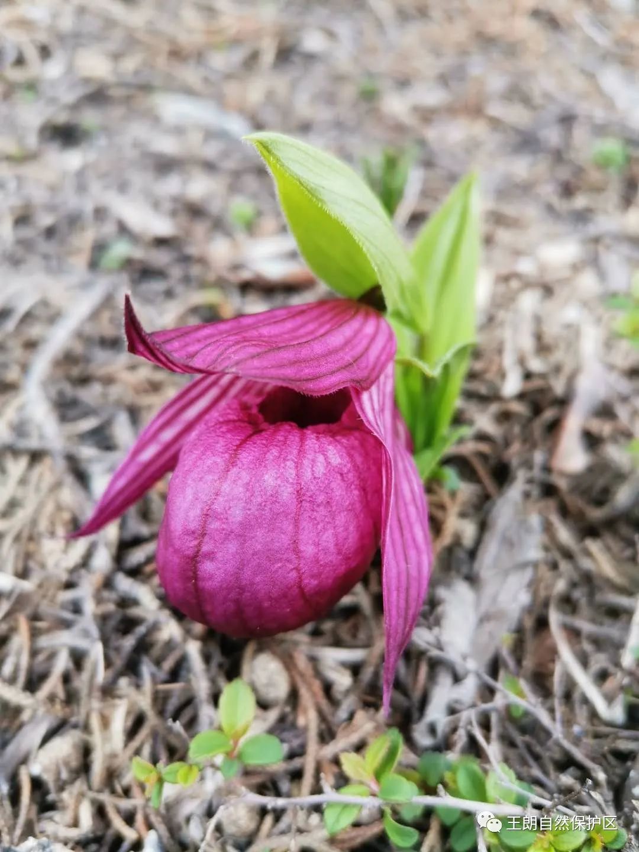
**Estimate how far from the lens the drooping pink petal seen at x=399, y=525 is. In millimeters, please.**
Roughly 190 mm.

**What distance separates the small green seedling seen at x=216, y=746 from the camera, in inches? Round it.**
The camera is 7 in from the small green seedling seen at x=216, y=746.

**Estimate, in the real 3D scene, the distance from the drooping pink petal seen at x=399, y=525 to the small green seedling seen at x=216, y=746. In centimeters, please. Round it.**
It comes to 5 cm.

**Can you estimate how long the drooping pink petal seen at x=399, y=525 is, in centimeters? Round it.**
Somewhere around 6 cm.

